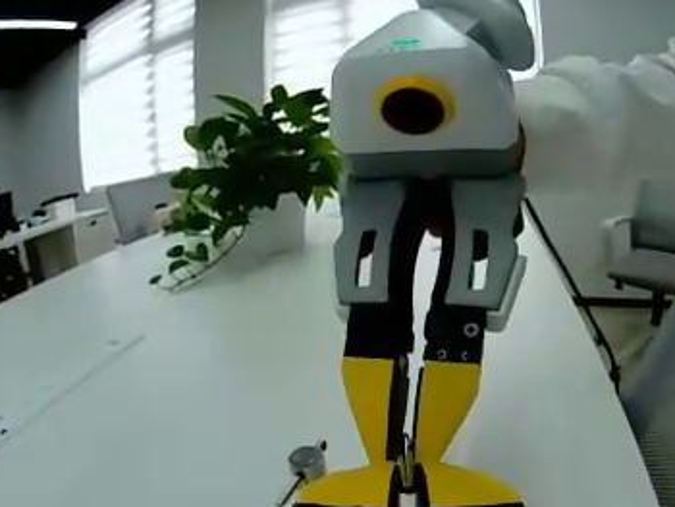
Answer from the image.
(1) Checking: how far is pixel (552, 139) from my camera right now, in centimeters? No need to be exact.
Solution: 22 centimeters
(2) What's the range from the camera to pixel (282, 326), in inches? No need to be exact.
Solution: 20 inches
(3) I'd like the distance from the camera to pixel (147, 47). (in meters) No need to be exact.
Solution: 3.16 meters
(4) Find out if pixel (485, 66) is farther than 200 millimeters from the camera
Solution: nope
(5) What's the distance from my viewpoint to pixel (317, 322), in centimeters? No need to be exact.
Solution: 52 centimeters
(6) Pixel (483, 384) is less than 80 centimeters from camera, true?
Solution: yep
